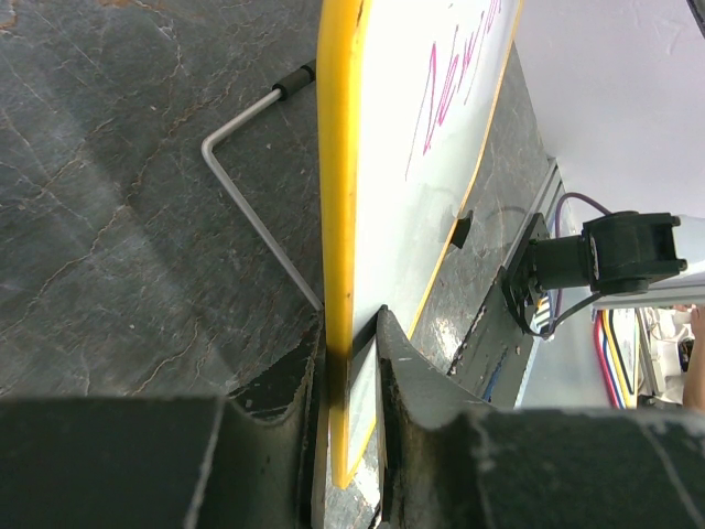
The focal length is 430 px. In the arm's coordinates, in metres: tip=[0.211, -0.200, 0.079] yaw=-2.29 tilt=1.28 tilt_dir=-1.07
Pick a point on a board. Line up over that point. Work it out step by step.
Board: at (410, 71)
Going straight down, the gripper lands at: (228, 336)
Gap right in the picture ≈ -0.045 m (measured in the arm's xy plane; from this camera angle, the point appears right of the landing spot)
Gap up in the picture ≈ 0.045 m
Picture right, in the arm's axes = (cos(yaw), sin(yaw)) = (cos(-2.29), sin(-2.29)) = (-0.659, -0.752)
Picture up, in the arm's axes = (-sin(yaw), cos(yaw)) = (0.752, -0.659)
Move = gap right × picture right + gap up × picture up = -0.045 × (-0.659, -0.752) + 0.045 × (0.752, -0.659) = (0.063, 0.004) m
Target = tip + move = (0.211, -0.200) + (0.063, 0.004) = (0.274, -0.196) m
Distance to move = √(0.063² + 0.004²) = 0.063 m
Lined up before moving (within 0.02 m)? 0.063 ≥ 0.02, so no
